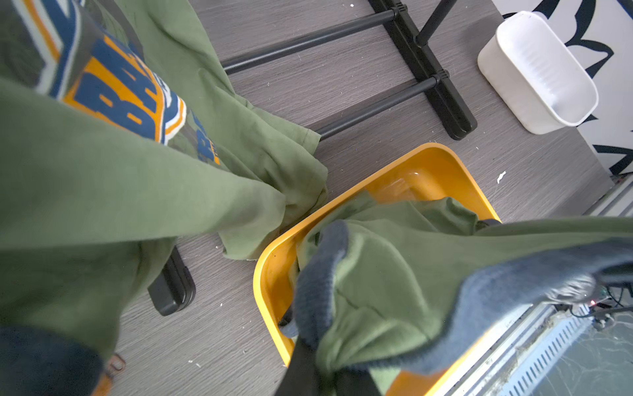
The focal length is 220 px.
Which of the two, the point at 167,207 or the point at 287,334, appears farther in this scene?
the point at 287,334

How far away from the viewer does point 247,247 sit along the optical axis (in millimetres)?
264

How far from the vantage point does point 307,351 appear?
69 mm

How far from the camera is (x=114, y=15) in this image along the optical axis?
0.180 meters

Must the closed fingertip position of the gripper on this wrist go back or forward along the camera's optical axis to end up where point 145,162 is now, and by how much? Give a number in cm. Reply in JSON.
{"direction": "back", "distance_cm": 2.3}

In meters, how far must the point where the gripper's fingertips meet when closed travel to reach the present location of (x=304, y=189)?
0.232

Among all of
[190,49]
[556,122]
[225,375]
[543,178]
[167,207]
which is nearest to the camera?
[167,207]

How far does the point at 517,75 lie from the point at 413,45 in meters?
0.220

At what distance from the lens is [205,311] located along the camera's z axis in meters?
0.299

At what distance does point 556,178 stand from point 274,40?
0.650m

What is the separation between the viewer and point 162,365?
0.277 m

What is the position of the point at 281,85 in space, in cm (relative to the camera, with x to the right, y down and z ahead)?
(-7.5, -17.6, 39.6)

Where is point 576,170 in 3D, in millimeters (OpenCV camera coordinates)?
(576, -42, 501)

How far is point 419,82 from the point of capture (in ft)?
1.501

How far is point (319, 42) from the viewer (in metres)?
0.416

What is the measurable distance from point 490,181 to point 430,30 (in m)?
0.296

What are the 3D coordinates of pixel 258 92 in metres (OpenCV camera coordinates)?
(-0.111, -0.160, 0.384)

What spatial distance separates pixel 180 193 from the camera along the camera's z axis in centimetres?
8.8

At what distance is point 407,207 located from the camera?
325 millimetres

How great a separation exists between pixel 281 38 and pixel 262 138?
241 millimetres

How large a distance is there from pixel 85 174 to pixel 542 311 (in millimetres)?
609

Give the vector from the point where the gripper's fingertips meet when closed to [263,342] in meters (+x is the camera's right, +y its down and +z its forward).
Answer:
(-0.082, 0.144, 0.209)

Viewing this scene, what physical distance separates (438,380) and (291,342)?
7.33 inches

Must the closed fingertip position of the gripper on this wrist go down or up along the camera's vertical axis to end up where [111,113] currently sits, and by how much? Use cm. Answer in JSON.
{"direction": "up", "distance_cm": 8.2}

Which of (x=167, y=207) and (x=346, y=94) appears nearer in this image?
(x=167, y=207)

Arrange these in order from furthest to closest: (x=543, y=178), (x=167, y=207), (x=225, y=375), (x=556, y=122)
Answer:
(x=543, y=178)
(x=556, y=122)
(x=225, y=375)
(x=167, y=207)

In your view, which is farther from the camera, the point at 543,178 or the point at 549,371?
the point at 543,178
